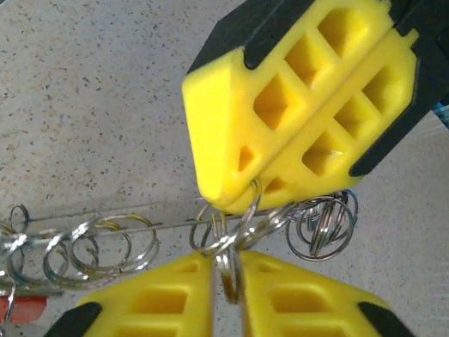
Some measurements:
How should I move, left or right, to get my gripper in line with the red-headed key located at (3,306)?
Left
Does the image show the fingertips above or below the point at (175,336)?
Above
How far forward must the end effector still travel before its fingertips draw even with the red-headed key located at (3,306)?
41 mm
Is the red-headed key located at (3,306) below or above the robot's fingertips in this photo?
Below
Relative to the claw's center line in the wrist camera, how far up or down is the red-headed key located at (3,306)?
Down 71 mm
